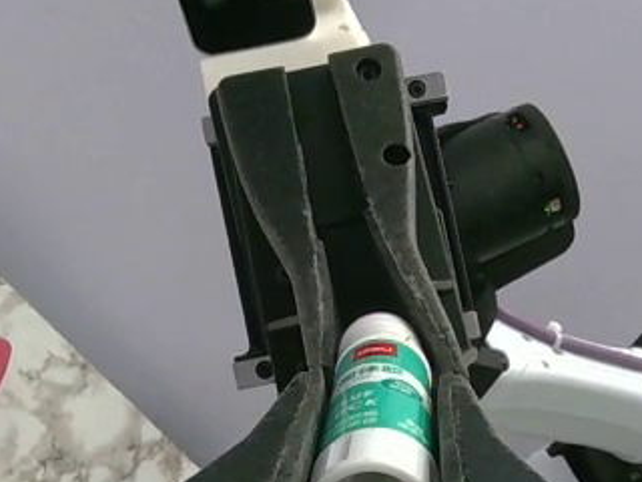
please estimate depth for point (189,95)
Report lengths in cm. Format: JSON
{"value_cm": 74.9}
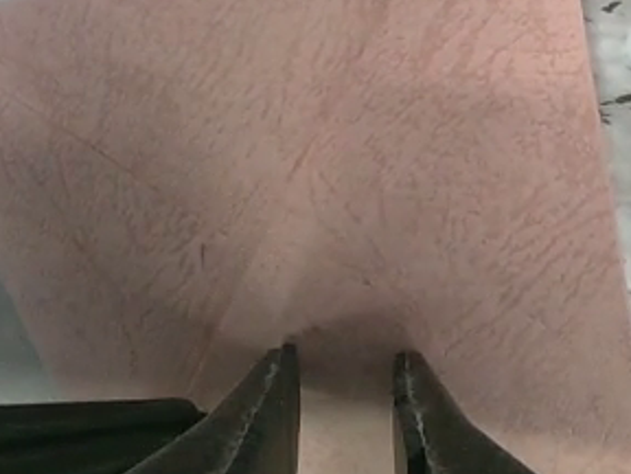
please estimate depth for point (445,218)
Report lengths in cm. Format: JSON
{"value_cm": 13.6}
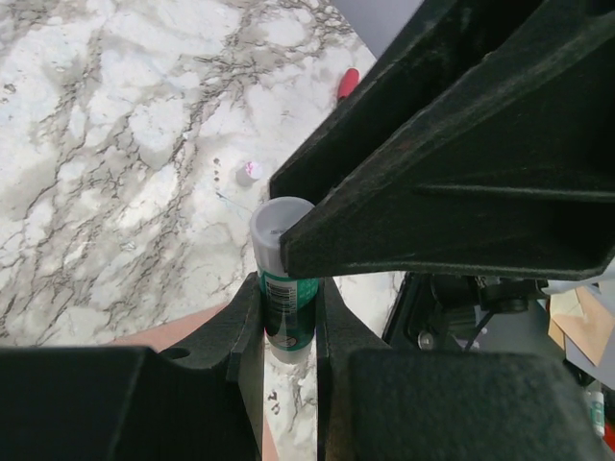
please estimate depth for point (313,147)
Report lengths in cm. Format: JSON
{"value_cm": 10.6}
